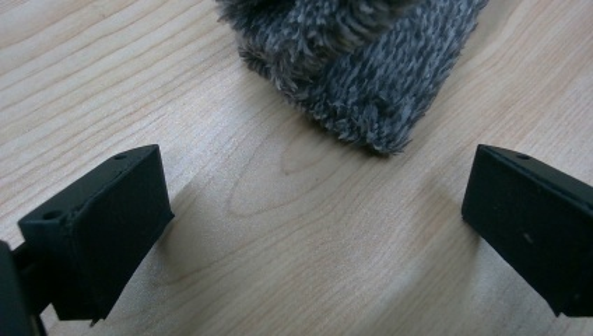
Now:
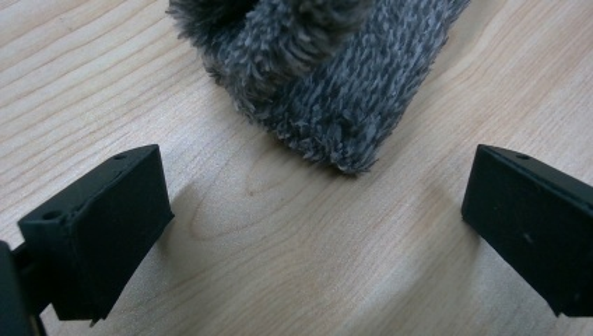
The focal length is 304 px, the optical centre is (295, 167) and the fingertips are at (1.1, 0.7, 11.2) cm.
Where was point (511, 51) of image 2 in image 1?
[535, 38]
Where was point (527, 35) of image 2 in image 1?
[551, 24]
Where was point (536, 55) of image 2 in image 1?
[560, 43]
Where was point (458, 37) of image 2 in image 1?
[483, 25]
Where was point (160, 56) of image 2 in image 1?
[191, 42]
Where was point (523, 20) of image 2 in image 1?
[547, 9]
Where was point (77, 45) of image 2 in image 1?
[111, 31]
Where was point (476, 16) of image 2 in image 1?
[500, 5]
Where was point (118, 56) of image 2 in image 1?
[151, 42]
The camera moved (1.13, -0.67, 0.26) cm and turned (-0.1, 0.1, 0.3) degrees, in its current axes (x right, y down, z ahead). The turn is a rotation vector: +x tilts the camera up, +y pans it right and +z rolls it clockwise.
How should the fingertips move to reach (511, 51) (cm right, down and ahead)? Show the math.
Match in image 1: (535, 38)
Lens distortion: small
With the camera's turn undone = (535, 38) rotated by (0.1, -0.1, -0.3) degrees = (534, 36)
Parallax in x = 534 - 511 = 23 px
Pixels from centre = 534 - 295 = 239 px
Depth = (focal length * move right - pixels from centre * move ahead) / parallax = (304 * 1.13 - 239 * 0.26) / 23 = (343.52 - 62.14) / 23 = 281.38 / 23 = 12.2 cm
Right of the camera ≈ 8.8 cm
Down from the camera ≈ -4.8 cm
From the fingertips = (right, down, depth) - fingertips = (8.8, -4.8, 12.2) - (1.1, 0.7, 11.2) = (7.7, -5.5, 1.0) cm
If I closed now, would that point be between the fingertips? no
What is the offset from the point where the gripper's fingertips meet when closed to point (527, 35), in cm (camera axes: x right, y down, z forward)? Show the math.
Match in image 1: (551, 24)
Lens distortion: small
With the camera's turn undone = (551, 24) rotated by (0.1, -0.1, -0.3) degrees = (550, 22)
Parallax in x = 550 - 527 = 23 px
Pixels from centre = 550 - 295 = 255 px
Depth = (focal length * move right - pixels from centre * move ahead) / parallax = (304 * 1.13 - 255 * 0.26) / 23 = (343.52 - 66.3) / 23 = 277.22 / 23 = 12.1 cm
Right of the camera ≈ 9.4 cm
Down from the camera ≈ -5.3 cm
From the fingertips = (right, down, depth) - fingertips = (9.4, -5.3, 12.1) - (1.1, 0.7, 11.2) = (8.3, -6.0, 0.9) cm
If I closed now, would that point be between the fingertips? no
